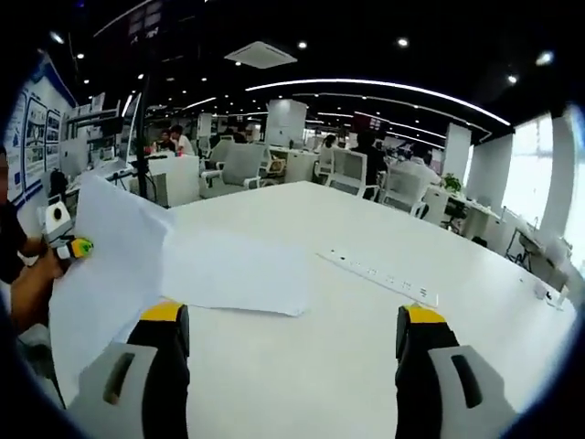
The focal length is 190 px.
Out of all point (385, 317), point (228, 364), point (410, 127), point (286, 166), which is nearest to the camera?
point (228, 364)

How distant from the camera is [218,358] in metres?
0.17

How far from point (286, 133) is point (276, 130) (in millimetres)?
321

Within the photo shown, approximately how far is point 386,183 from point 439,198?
0.96 metres

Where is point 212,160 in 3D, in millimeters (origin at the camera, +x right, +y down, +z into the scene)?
(-1269, -971, 2748)

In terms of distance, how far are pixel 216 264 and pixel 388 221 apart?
24.12 inches

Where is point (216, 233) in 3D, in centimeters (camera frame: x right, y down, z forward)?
(-18.5, 2.8, 43.9)

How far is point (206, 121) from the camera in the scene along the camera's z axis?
189.78 inches

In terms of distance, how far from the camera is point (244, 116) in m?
4.53

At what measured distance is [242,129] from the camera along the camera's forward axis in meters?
4.65

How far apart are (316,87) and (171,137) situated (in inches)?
163.56

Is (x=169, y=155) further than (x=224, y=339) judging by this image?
Yes

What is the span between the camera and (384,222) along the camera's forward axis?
0.66 meters

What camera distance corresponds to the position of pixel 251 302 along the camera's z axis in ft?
0.88

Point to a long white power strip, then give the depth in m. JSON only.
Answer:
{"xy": [379, 274], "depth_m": 0.366}

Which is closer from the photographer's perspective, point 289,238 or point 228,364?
point 228,364

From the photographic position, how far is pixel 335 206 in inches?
29.49

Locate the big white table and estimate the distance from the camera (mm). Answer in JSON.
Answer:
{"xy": [302, 366], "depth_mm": 181}

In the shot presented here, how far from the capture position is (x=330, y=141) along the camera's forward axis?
382.4cm
